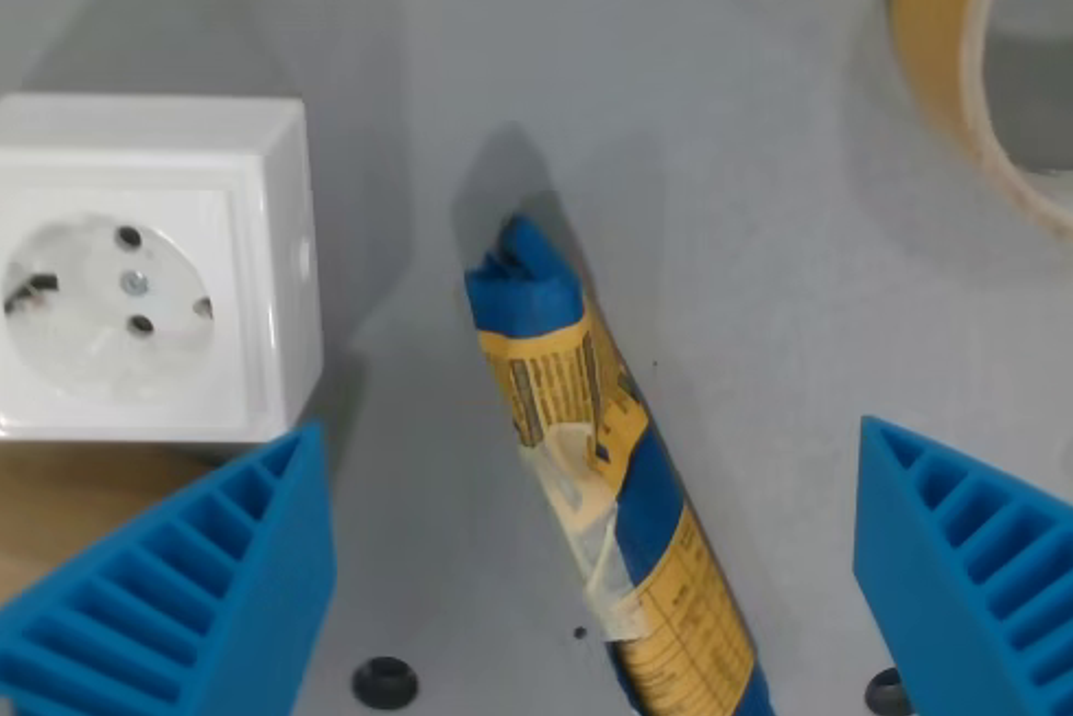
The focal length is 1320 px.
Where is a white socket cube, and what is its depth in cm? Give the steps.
Position in the image: (132, 233)
Endpoints: (128, 97), (128, 439)
Size in the image = 439 − 97 = 342 px
Actual size ≈ 7.1 cm
Distance = focal length × actual size ÷ size in the image = 1320 × 7.1 ÷ 342 = 27.4 cm
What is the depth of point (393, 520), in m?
0.333
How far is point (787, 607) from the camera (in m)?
0.349
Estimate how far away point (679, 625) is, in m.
0.312
